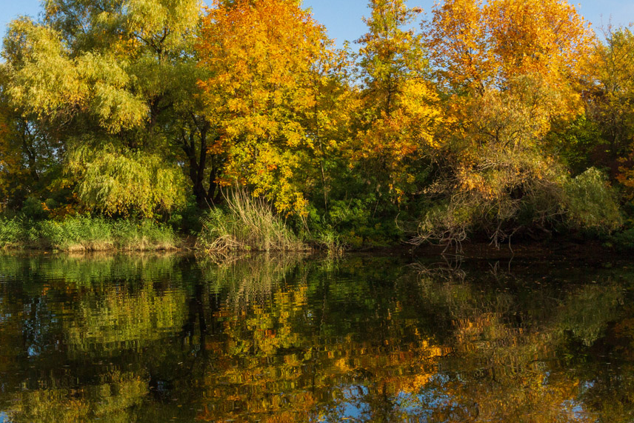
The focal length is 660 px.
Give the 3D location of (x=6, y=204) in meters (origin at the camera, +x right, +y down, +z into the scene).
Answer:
(-20.84, -0.48, 42.17)

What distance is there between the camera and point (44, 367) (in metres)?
10.4

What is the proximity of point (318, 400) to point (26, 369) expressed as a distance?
494 centimetres

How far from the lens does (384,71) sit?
3515 centimetres

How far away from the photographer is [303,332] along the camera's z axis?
545 inches

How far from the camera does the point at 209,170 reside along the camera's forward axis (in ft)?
141

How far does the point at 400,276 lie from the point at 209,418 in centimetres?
1764

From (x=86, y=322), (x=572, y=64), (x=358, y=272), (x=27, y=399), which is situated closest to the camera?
(x=27, y=399)

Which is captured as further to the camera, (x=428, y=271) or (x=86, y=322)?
(x=428, y=271)

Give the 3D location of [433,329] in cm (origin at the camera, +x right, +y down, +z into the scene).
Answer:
(247, 253, 1431)

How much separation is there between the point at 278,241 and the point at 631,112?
18576 millimetres

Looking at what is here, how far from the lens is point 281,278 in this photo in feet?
79.8

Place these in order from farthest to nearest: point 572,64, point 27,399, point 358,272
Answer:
point 572,64 > point 358,272 > point 27,399

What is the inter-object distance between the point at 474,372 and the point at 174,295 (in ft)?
36.5

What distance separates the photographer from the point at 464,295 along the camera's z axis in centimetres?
1968

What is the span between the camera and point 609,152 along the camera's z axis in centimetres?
3530

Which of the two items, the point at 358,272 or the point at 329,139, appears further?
the point at 329,139

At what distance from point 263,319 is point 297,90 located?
22.1 metres

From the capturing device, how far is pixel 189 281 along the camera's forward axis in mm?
23082

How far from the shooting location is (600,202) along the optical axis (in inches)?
1196

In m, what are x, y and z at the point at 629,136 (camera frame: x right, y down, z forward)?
(15.21, -3.63, 34.19)

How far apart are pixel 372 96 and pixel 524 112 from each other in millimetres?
8571
